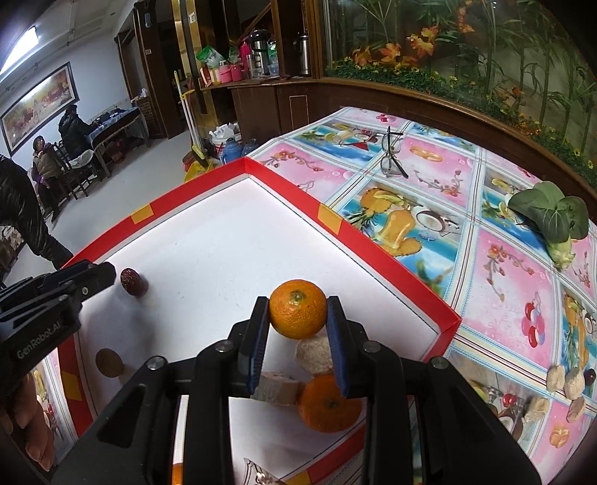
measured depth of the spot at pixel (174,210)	9 in.
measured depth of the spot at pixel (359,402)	3 in.
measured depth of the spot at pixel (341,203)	9 in.
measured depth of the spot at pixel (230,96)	61 in.
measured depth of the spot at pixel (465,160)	10 in.
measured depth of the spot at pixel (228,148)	54 in.
